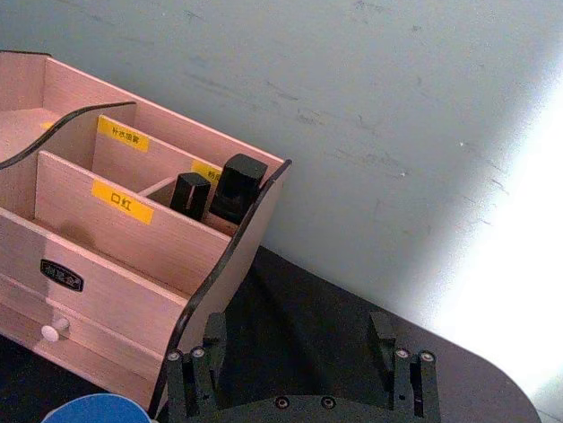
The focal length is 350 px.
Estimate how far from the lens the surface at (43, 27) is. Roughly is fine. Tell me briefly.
The surface at (43, 27) lies at roughly 0.44 m from the camera.
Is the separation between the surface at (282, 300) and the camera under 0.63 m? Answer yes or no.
Yes
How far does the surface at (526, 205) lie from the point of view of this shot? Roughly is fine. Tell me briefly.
Along the camera's viewing axis, the surface at (526, 205) is 0.35 m out.
